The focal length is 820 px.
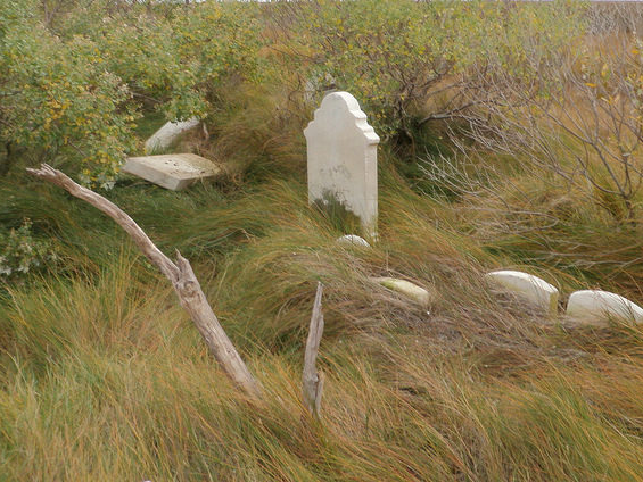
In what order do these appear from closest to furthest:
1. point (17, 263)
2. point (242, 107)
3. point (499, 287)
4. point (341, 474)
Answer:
point (341, 474)
point (499, 287)
point (17, 263)
point (242, 107)

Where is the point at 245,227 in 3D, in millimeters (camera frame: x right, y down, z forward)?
(-581, -100, 6281)

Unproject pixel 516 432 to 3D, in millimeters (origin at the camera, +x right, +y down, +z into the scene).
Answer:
(699, 688, 2938)

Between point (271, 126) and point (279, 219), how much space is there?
7.40ft

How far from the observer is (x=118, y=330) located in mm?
4504

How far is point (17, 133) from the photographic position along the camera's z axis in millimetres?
5918

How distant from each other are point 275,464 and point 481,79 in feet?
15.6

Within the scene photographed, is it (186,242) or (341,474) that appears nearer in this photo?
(341,474)

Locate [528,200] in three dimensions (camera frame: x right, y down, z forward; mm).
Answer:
(1483, -289, 5858)

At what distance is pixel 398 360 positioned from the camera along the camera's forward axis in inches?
155

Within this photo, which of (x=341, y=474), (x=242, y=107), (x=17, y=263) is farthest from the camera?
(x=242, y=107)

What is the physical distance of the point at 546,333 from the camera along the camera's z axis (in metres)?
4.20

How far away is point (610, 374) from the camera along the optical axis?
3469 millimetres

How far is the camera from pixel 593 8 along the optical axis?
334 inches

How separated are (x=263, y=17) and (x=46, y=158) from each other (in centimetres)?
502

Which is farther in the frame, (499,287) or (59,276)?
(59,276)

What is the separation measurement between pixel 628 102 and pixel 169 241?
394cm

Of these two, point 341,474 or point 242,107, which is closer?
point 341,474

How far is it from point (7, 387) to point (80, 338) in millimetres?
556

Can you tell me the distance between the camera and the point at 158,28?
7.62 m

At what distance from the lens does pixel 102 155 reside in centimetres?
582

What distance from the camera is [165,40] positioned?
7224mm

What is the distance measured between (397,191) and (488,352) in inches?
118
